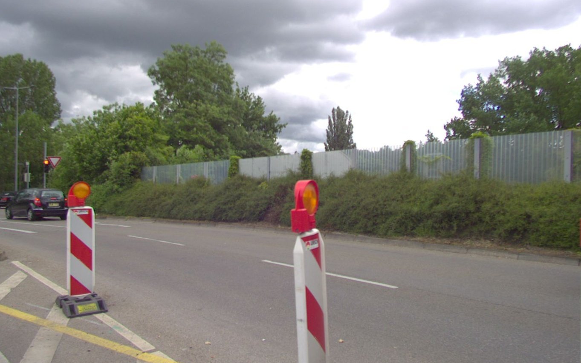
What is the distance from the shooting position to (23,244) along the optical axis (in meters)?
8.69

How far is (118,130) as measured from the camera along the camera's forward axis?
84.1ft

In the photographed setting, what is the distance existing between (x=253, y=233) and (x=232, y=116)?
74.4ft

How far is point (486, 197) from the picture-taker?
10.6m

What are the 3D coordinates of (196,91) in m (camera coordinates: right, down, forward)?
(-8.93, -8.24, 39.59)

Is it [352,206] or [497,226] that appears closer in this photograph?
[497,226]

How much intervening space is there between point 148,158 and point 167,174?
5.14 feet

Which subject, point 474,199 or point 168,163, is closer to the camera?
point 474,199

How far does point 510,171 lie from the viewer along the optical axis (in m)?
10.9

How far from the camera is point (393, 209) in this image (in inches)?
453

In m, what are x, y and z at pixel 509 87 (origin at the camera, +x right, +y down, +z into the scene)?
(16.49, -6.94, 33.06)

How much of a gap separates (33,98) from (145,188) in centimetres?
7034

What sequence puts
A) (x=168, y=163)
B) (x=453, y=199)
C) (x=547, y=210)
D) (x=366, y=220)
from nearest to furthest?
(x=547, y=210), (x=453, y=199), (x=366, y=220), (x=168, y=163)

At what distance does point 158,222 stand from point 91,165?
35.2 ft

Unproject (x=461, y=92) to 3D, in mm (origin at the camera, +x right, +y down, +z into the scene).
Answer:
(12139, -6212, 31012)

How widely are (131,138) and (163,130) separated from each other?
538cm

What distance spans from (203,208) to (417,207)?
8936 mm

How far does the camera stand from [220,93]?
35.5 meters

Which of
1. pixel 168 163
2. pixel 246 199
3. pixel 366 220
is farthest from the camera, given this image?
pixel 168 163

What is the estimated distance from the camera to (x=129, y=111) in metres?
26.5

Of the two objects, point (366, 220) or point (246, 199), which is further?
point (246, 199)

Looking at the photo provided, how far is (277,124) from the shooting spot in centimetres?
4279

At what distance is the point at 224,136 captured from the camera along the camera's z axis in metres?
31.9
